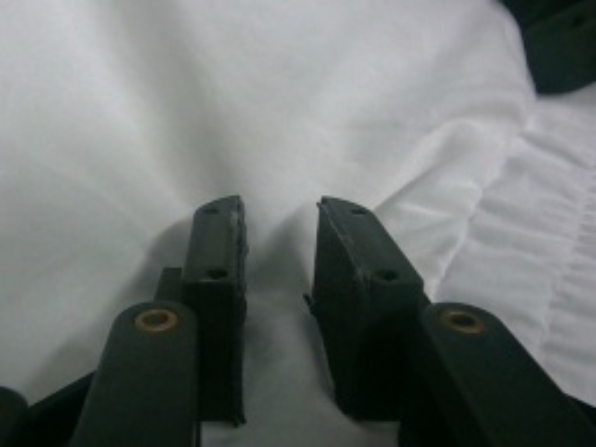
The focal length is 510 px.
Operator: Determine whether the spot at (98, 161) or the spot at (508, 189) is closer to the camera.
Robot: Of the two, the spot at (98, 161) and the spot at (508, 189), the one nearest the camera is the spot at (98, 161).
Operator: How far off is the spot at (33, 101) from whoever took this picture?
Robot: Seen from the camera, the spot at (33, 101) lies at a depth of 12.0cm.
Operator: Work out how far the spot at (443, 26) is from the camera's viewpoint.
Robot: The camera sees the spot at (443, 26) at a depth of 18.4cm.
